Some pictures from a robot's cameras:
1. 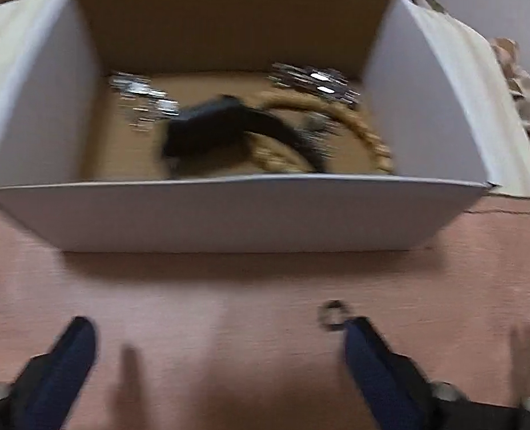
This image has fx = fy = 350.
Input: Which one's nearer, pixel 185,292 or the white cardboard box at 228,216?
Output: The white cardboard box at 228,216 is in front.
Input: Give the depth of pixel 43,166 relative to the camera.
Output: 5.0 inches, roughly.
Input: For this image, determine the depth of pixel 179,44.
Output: About 7.0 inches from the camera.
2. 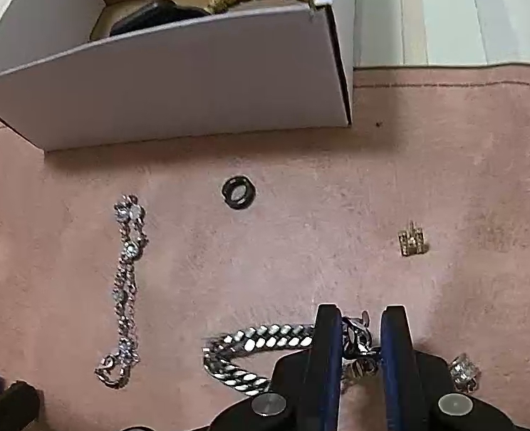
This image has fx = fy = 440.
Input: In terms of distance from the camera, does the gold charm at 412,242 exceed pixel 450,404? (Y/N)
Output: Y.
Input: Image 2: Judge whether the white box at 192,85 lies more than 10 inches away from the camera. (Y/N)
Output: N.
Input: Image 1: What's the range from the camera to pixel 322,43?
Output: Approximately 7.3 inches.
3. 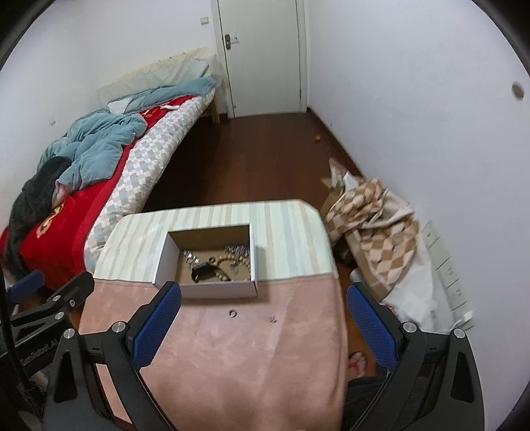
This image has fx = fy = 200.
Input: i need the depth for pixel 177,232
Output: Around 15.3 inches.
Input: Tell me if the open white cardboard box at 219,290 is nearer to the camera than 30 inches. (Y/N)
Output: Y.
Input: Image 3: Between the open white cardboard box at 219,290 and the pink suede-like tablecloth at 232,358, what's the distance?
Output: Roughly 4.8 inches.
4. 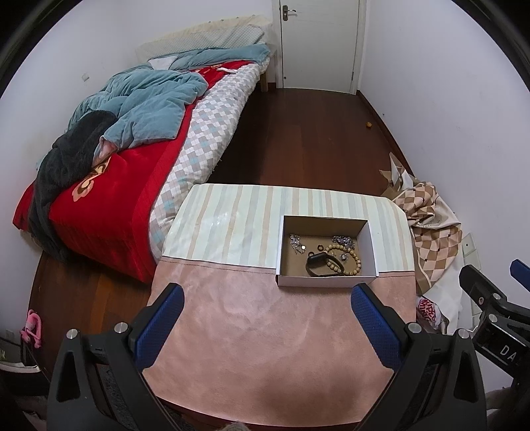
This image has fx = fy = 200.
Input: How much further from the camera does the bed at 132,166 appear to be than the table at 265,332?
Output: Just about 7.7 inches.
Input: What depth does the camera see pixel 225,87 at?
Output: Close to 35.2 inches.
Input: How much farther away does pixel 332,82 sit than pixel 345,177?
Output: The gap is 26.2 inches.
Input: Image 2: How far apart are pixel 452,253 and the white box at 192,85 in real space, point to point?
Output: Estimated: 4.7 inches.
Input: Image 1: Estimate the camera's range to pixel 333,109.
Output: It's roughly 7.6 inches from the lens.
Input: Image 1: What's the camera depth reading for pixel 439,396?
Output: Maybe 2.8 inches.
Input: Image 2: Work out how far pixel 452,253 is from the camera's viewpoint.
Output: Close to 6.0 inches.
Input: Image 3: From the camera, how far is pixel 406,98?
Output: I'd estimate 22.1 inches.
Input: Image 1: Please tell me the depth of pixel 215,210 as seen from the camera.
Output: Roughly 4.4 inches from the viewpoint.
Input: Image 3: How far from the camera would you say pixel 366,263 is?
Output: Its depth is about 25.5 inches.
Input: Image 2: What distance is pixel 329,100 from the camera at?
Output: Roughly 6.6 inches from the viewpoint.
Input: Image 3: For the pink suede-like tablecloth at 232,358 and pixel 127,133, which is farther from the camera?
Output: Pixel 127,133 is the farther one.
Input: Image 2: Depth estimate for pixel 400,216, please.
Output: Roughly 6.4 inches.
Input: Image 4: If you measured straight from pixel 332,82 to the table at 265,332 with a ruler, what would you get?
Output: 96.7 inches
